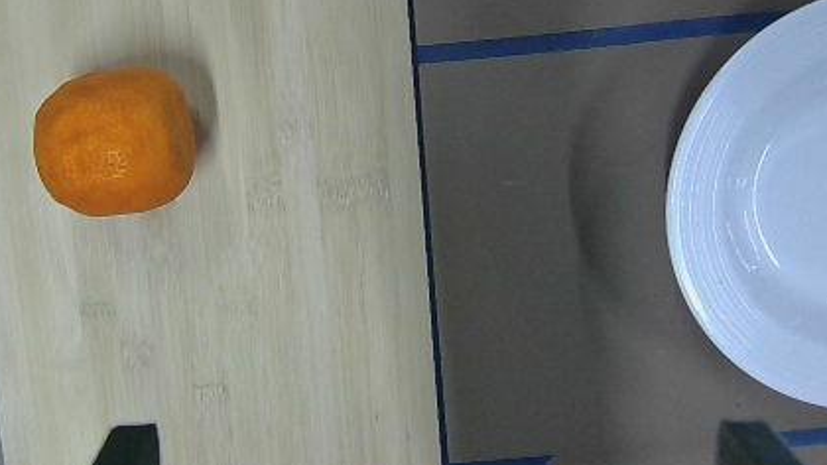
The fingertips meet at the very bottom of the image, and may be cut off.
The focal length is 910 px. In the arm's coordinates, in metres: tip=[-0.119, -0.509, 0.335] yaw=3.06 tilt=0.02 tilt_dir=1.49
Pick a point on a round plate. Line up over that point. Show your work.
Round plate: pixel (824, 205)
Where the gripper would land: (383, 148)
Offset right in the image ≈ 0.244 m
Offset up in the image ≈ -0.035 m
Image right, in the arm's axes = (cos(yaw), sin(yaw)) = (cos(3.06), sin(3.06)) = (-0.997, 0.082)
Image up, in the arm's axes = (-sin(yaw), cos(yaw)) = (-0.082, -0.997)
Move = offset right × image right + offset up × image up = 0.244 × (-0.997, 0.082) + (-0.035) × (-0.082, -0.997) = (-0.240, 0.055) m
Goal = tip + move = (-0.119, -0.509) + (-0.240, 0.055) = (-0.359, -0.454) m
Length of the move = √((-0.240)² + 0.055²) = 0.246 m
Lined up before moving (within 0.02 m)? 0.246 ≥ 0.02, so no
